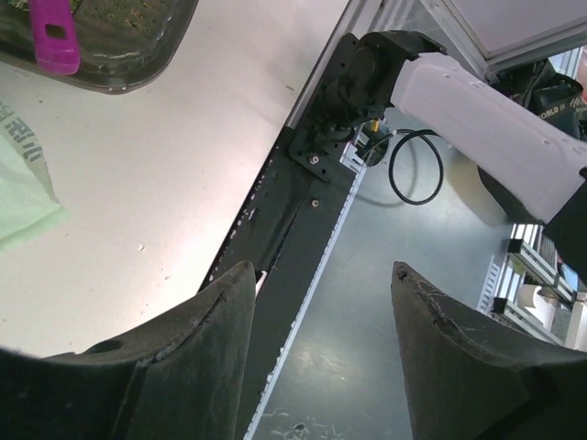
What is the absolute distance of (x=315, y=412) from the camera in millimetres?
490

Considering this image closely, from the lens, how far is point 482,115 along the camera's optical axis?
31.7 centimetres

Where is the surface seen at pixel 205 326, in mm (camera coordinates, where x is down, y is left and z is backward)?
(24, 19, -89)

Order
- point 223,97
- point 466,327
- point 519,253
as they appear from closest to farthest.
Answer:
point 466,327 < point 223,97 < point 519,253

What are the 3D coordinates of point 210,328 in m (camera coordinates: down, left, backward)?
(0.025, 0.019, -0.092)

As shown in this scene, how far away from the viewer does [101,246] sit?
0.377 metres

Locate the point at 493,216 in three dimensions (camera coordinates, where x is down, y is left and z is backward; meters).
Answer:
(-0.006, -0.373, -0.702)

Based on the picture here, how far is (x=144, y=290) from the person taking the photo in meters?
0.395

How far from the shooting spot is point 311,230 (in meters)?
0.491

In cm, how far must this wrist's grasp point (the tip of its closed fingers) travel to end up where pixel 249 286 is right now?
2.9

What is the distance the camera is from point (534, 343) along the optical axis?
6.9 centimetres

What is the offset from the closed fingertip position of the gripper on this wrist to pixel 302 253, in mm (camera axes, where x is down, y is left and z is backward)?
(22, 0, -334)

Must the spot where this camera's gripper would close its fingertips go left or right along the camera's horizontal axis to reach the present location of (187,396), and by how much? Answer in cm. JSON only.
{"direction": "left", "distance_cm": 3.2}

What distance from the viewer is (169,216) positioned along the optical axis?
0.408 meters

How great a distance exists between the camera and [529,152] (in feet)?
0.958

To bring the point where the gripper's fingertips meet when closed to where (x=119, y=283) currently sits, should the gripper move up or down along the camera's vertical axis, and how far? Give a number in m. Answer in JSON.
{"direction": "down", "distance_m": 0.042}

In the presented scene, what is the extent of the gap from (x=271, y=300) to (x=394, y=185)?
24.8cm

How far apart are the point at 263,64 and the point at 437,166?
1.056ft

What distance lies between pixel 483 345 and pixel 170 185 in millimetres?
381

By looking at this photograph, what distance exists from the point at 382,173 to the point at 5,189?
432 mm

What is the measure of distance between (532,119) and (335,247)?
0.902 feet

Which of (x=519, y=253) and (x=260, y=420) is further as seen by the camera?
(x=519, y=253)

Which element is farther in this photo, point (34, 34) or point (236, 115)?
point (236, 115)

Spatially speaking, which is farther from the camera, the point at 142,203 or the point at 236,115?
the point at 236,115

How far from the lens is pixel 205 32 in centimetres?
43.0

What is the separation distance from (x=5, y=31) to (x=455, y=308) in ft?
1.081

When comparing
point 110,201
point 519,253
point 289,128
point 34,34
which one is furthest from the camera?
point 519,253
